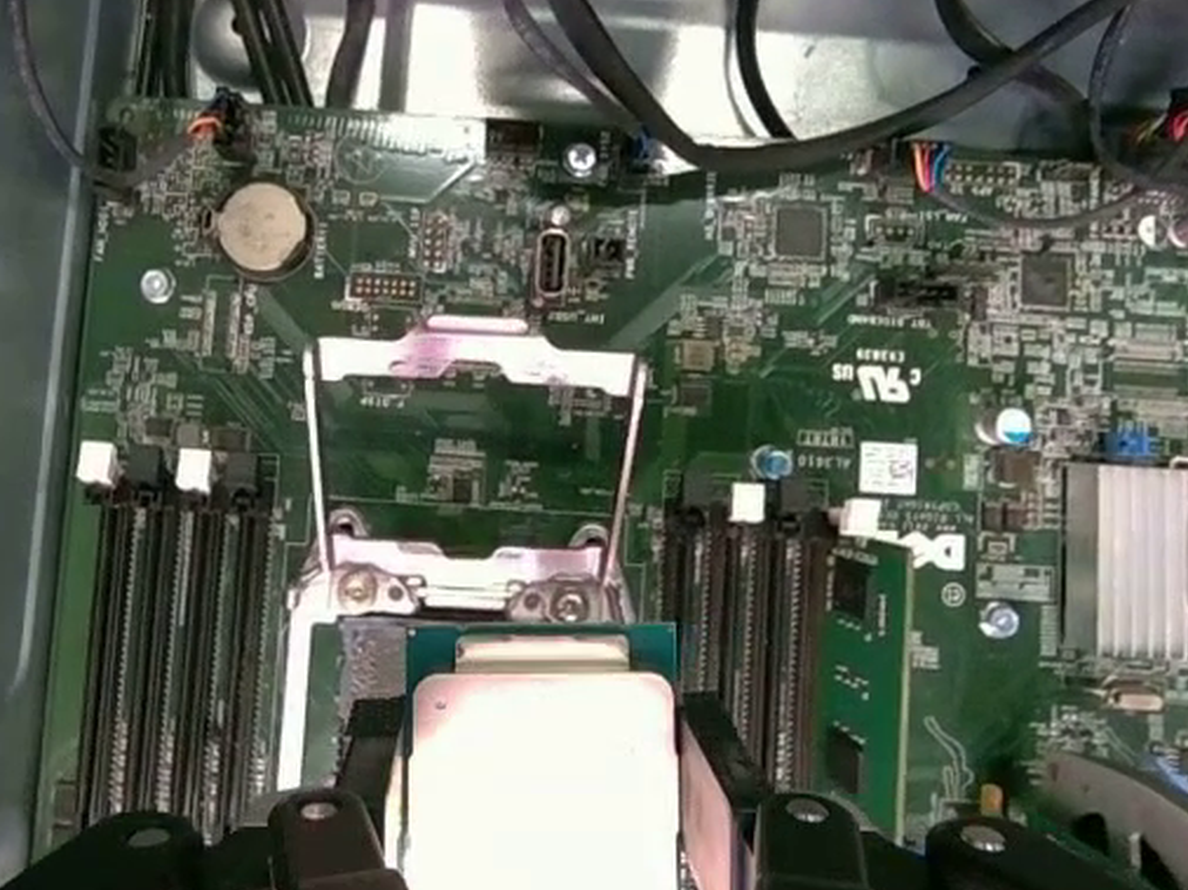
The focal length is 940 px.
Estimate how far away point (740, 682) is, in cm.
20.2
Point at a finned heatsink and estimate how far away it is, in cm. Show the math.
Position in the image: (1151, 567)
Opposite edges: (1152, 466), (1152, 661)
Size in the image = 661 - 466 = 195 px
Actual size ≈ 4.2 cm
Distance = focal length * actual size / size in the image = 940 * 4.2 / 195 = 20.2 cm
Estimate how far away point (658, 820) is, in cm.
14.5
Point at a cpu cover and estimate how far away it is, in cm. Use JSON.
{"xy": [475, 360], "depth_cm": 21.0}
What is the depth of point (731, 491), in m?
0.193
